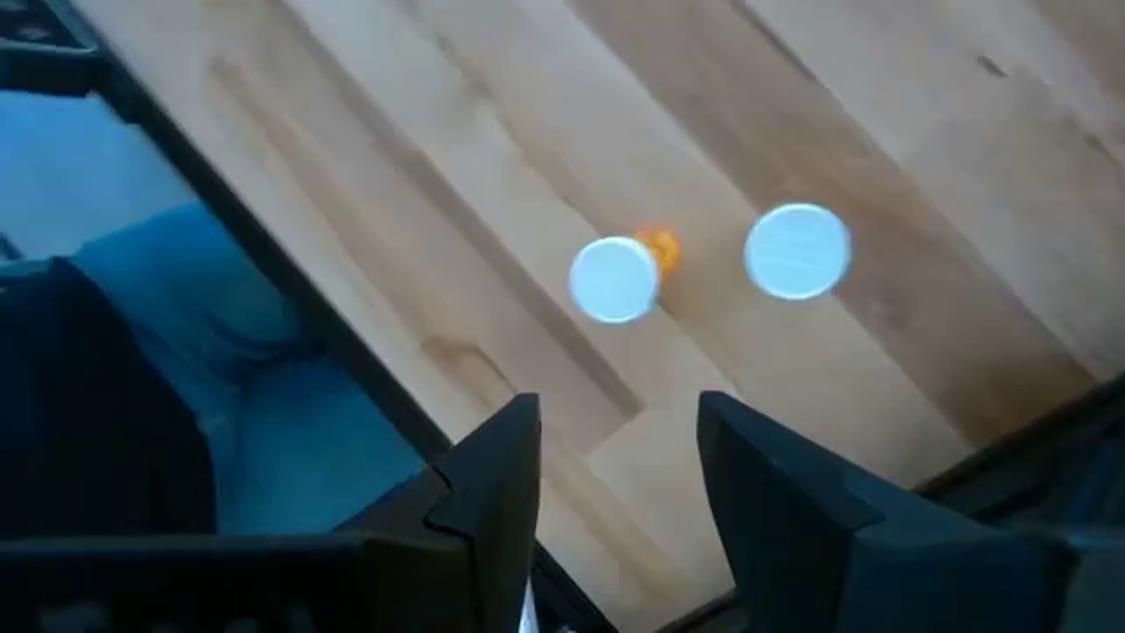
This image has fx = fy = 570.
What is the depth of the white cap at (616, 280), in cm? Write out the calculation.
Physical size ~ 2.7 cm
Edges: (570, 280), (658, 280)
Apparent size = 658 - 570 = 88 px
Distance from the camera = focal length * physical size / apparent size = 570 * 2.7 / 88 = 17.5 cm
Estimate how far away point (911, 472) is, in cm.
22.2
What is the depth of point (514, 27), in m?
0.229
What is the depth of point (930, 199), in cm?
19.7
